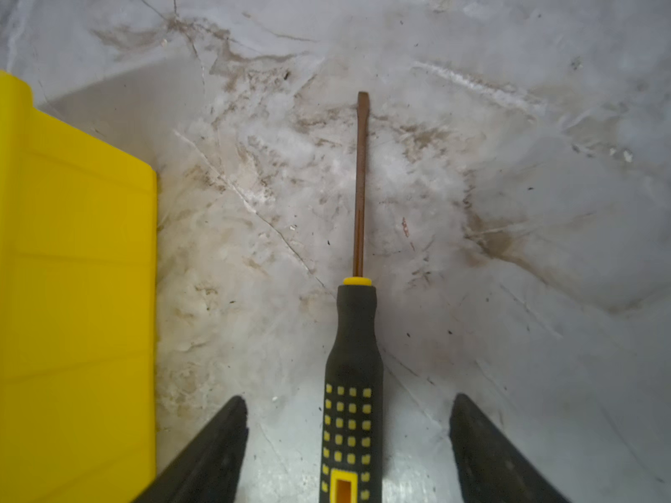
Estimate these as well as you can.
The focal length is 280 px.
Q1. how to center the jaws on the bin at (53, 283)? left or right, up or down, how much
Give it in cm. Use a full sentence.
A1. The lateral and vertical move bringing the gripper in line with the bin at (53, 283) is 12.7 centimeters to the left and 2.0 centimeters up.

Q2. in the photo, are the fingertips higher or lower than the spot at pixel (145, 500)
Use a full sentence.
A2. The fingertips are higher in the photo.

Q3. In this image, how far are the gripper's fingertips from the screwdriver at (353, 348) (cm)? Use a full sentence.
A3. The gap from the gripper tips to the screwdriver at (353, 348) is around 2.9 centimeters.

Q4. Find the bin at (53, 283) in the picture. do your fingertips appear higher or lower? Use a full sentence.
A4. In the picture, the fingertips appear lower than the bin at (53, 283).

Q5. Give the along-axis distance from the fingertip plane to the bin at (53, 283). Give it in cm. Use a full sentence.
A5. Along the gripper's pointing direction, the bin at (53, 283) lies ahead of the fingertips by 4.3 centimeters.

